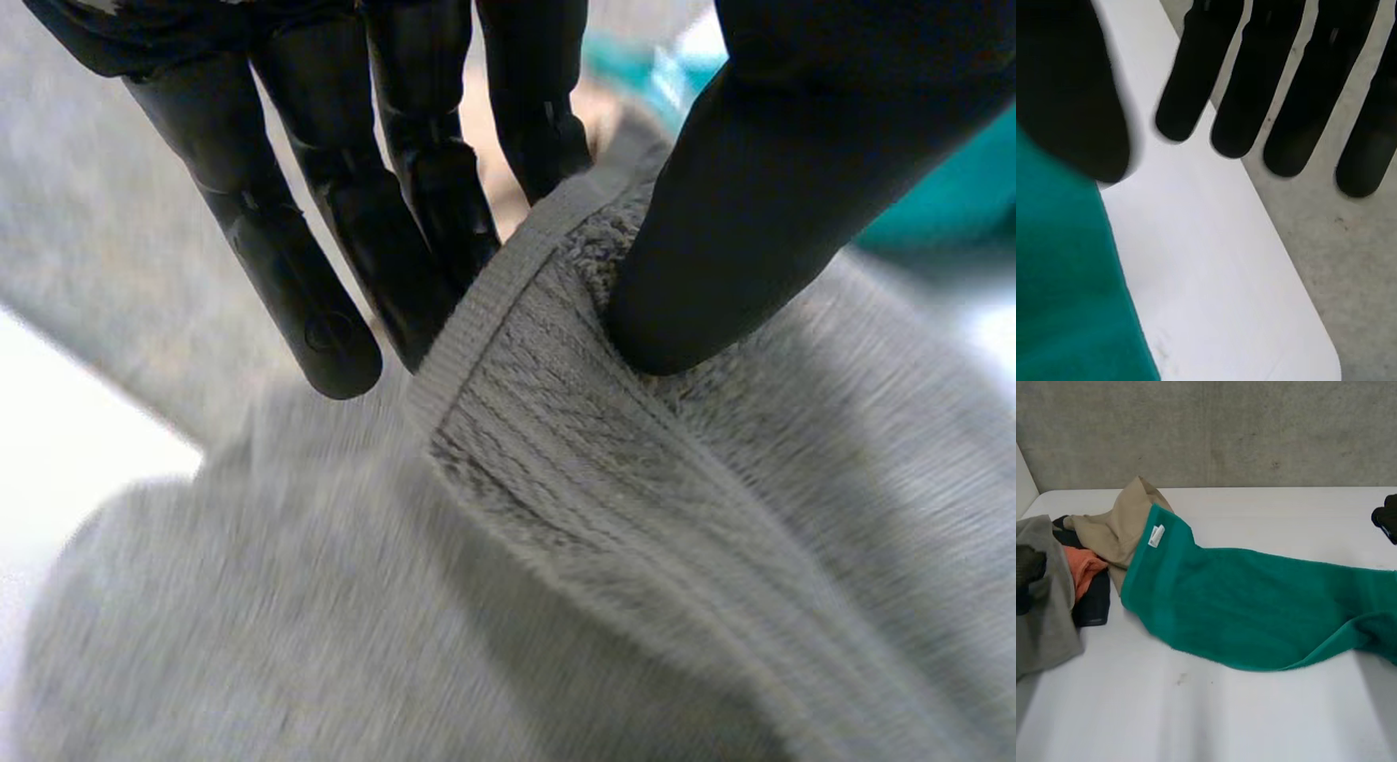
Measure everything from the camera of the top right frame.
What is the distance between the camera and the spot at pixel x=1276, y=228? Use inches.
The z-distance from the camera to the spot at pixel x=1276, y=228 is 29.2 in.

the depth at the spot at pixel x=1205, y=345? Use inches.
The spot at pixel x=1205, y=345 has a depth from the camera of 17.3 in.

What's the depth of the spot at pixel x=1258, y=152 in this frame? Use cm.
In this image, the depth of the spot at pixel x=1258, y=152 is roughly 73.9 cm.

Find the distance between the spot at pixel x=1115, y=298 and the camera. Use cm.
The distance from the camera to the spot at pixel x=1115, y=298 is 36.7 cm.

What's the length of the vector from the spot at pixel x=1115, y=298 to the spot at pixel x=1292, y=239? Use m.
The straight-line distance between the spot at pixel x=1115, y=298 and the spot at pixel x=1292, y=239 is 0.430 m.

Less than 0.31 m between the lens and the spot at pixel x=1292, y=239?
No

